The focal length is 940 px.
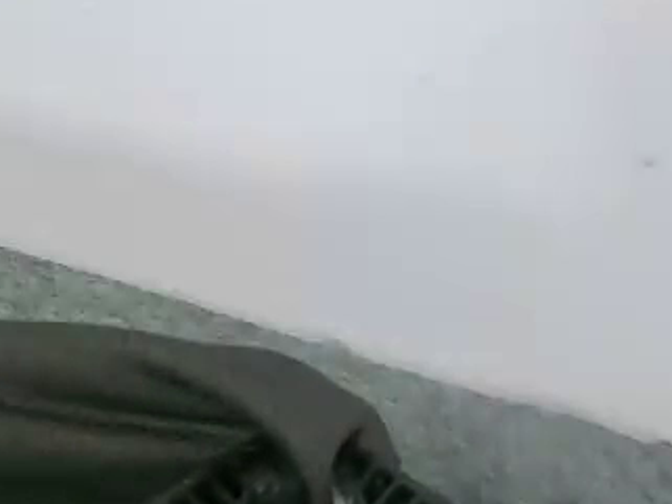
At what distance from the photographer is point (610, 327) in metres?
0.373

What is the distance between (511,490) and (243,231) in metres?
0.144

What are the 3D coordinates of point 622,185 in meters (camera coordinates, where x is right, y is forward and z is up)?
(0.099, 0.323, 0.023)

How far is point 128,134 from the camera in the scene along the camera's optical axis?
0.348 metres

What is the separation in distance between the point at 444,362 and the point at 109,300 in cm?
13.7

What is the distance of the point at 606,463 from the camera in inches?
14.66

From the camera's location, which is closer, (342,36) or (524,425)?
(342,36)

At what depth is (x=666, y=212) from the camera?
12.90 inches

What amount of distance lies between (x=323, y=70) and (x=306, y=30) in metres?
0.015

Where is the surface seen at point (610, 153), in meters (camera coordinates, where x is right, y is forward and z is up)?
(0.092, 0.314, 0.033)

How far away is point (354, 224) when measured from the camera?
1.175 feet

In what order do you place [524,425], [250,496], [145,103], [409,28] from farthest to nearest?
[524,425]
[145,103]
[409,28]
[250,496]

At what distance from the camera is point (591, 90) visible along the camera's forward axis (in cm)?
29.8

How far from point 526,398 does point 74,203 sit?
199mm

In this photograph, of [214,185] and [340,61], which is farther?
[214,185]

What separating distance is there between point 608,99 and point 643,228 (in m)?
0.060

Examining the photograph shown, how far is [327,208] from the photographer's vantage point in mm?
355

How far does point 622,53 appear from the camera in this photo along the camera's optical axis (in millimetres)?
286

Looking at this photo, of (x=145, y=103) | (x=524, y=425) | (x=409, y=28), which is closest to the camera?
(x=409, y=28)

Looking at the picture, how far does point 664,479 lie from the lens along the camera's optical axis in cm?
37.3

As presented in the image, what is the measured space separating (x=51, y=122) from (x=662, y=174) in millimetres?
217

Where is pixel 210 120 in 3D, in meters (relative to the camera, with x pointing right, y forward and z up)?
(-0.044, 0.336, 0.046)
